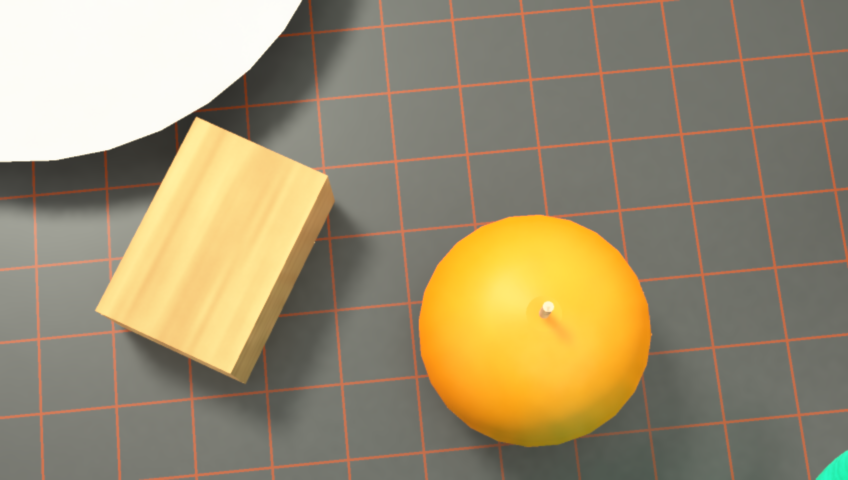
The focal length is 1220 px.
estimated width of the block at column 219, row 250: 0.05 m
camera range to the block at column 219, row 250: 0.32 m
